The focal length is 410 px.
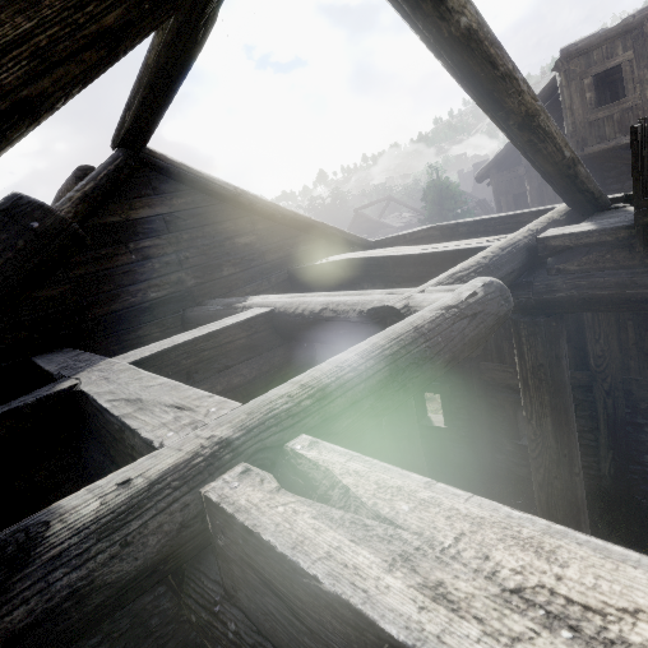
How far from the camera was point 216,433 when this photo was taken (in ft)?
5.40

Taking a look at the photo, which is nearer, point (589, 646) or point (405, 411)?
point (589, 646)

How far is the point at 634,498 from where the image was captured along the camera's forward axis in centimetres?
720

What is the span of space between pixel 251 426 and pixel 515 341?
394cm

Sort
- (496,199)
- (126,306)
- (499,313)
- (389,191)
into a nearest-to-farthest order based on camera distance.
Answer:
(499,313)
(126,306)
(496,199)
(389,191)

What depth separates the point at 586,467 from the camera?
763 centimetres

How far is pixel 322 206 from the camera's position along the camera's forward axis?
2616 inches

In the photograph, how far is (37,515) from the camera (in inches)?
53.7

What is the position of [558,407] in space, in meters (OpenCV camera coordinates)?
(2.70, 0.95, 4.71)

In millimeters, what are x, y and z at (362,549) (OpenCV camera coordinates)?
(90, 514, 971)

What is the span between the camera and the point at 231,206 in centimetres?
702

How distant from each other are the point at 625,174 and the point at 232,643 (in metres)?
16.8

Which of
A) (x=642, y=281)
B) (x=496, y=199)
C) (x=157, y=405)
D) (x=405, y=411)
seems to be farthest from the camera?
(x=496, y=199)

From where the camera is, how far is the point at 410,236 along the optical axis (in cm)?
814

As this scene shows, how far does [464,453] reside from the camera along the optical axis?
9.67m

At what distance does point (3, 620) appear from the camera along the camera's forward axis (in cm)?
116

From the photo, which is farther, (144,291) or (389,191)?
(389,191)

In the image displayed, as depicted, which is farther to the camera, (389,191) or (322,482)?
(389,191)

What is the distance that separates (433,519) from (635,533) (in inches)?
319

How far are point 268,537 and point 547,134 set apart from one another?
15.2 ft

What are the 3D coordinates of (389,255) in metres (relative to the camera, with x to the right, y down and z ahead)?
(0.91, -0.96, 5.60)

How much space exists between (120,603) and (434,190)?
28.9 m

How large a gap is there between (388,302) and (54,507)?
225 centimetres
